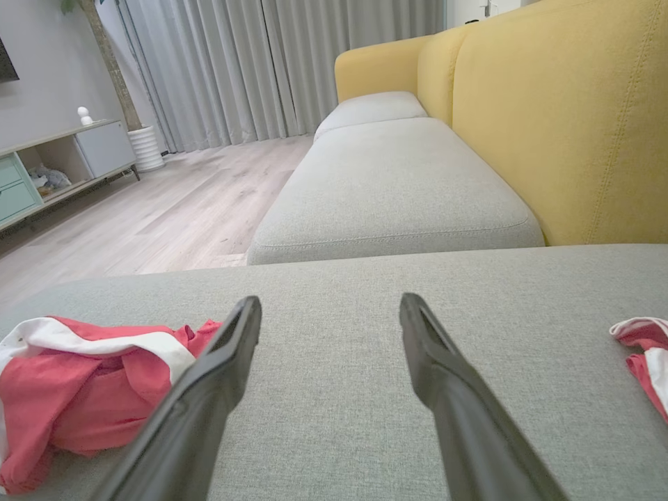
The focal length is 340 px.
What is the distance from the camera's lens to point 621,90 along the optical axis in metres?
0.47

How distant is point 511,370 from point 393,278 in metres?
0.17

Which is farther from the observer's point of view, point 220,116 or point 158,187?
point 220,116

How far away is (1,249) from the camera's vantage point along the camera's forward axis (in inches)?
76.19

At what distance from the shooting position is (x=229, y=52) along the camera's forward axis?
344.0 cm

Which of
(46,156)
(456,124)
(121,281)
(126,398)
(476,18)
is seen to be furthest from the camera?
(46,156)

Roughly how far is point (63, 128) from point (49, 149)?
12.05 inches

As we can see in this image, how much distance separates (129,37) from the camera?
3.42 meters

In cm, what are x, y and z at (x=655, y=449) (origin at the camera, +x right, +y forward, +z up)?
(20.8, 20.7, -12.7)

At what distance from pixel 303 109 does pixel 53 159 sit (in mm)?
2222

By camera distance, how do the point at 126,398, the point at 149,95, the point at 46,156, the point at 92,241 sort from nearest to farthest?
the point at 126,398, the point at 92,241, the point at 46,156, the point at 149,95

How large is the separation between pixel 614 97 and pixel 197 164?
10.443 feet

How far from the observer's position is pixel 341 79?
2862 mm

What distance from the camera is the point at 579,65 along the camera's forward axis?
543mm

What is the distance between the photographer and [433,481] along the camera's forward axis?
208 millimetres

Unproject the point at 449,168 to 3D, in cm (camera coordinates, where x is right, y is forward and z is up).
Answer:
(27.3, 83.5, 19.3)

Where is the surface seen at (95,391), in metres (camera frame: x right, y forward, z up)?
(-0.174, 0.236, -0.102)

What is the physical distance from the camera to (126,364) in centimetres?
24.2

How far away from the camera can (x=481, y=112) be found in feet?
3.51

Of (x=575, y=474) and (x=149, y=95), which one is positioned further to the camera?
(x=149, y=95)

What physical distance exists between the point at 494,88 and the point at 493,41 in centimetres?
13.5

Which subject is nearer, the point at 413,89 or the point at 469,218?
the point at 469,218

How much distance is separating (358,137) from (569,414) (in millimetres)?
1144
